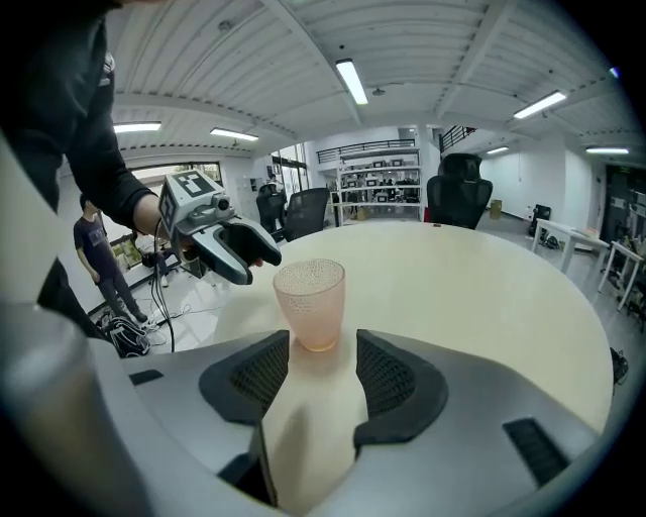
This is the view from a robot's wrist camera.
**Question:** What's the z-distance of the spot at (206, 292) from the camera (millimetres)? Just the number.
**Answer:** 2071

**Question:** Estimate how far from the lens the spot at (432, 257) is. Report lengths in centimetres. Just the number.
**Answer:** 37.6

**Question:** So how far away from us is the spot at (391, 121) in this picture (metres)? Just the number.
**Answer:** 2.910

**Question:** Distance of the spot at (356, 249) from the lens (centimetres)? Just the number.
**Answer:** 49.5

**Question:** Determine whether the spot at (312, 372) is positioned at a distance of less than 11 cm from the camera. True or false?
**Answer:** False.

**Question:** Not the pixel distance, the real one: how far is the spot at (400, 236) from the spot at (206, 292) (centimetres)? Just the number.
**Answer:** 268.8

